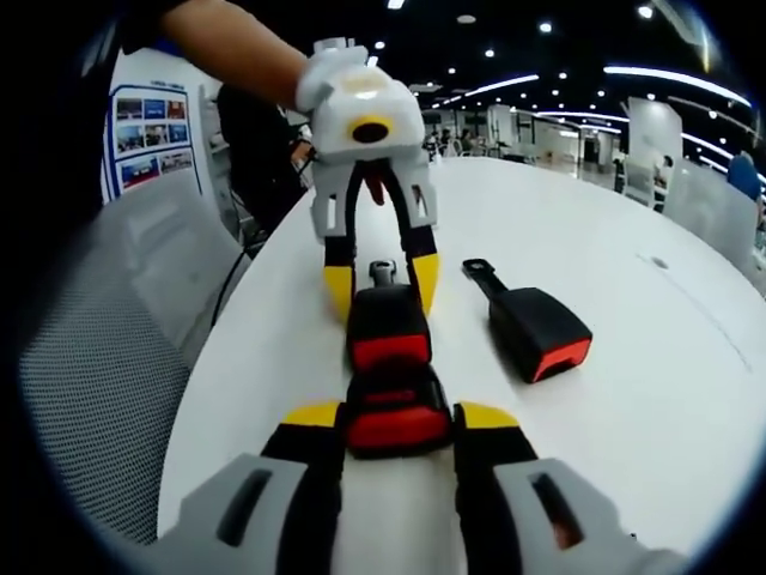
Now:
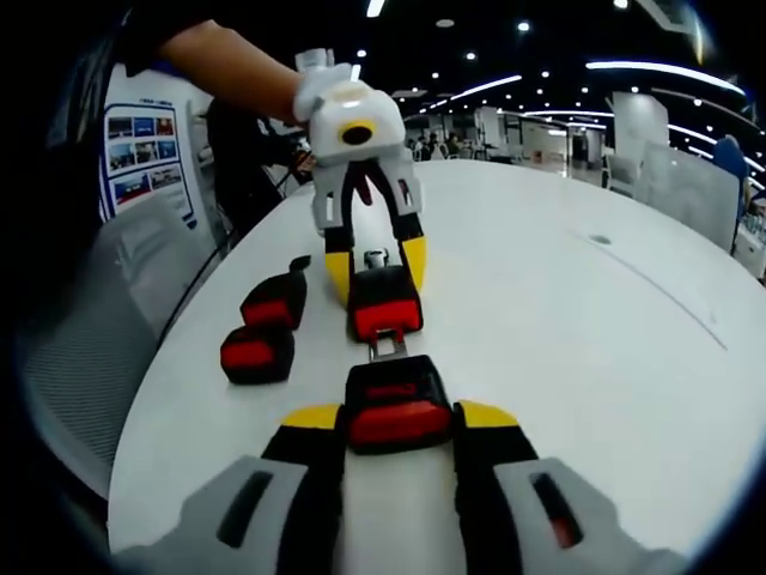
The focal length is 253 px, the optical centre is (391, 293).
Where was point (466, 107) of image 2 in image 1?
[479, 104]
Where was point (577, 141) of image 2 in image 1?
[589, 144]
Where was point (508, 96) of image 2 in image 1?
[522, 95]
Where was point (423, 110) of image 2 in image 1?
[435, 105]
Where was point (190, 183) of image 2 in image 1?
[201, 169]
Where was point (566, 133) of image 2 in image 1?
[578, 135]
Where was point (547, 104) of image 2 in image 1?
[561, 105]
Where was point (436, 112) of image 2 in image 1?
[449, 107]
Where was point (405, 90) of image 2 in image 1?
[419, 84]
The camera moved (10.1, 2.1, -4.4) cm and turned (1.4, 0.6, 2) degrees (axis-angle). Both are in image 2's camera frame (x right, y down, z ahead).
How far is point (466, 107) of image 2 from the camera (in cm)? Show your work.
Match in image 1: (479, 104)
Lens distortion: too large to triangulate
Depth by eye ≈ 472.8 cm
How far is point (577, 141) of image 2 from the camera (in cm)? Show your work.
Match in image 1: (589, 144)
Lens distortion: too large to triangulate
Depth by eye ≈ 381.0 cm
